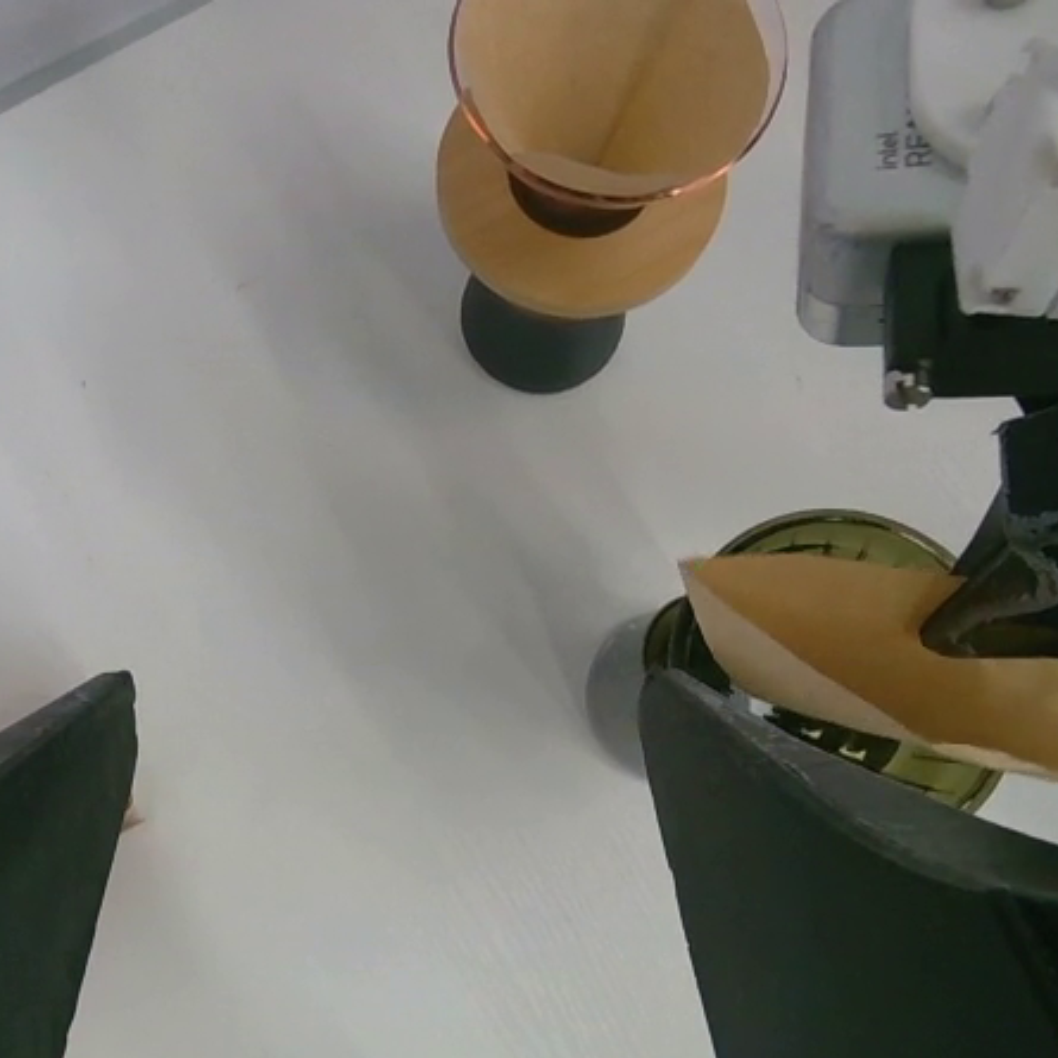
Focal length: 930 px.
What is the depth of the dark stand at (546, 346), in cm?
50.8
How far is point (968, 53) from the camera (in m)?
0.104
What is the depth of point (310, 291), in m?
0.532
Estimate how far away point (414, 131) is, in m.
0.547
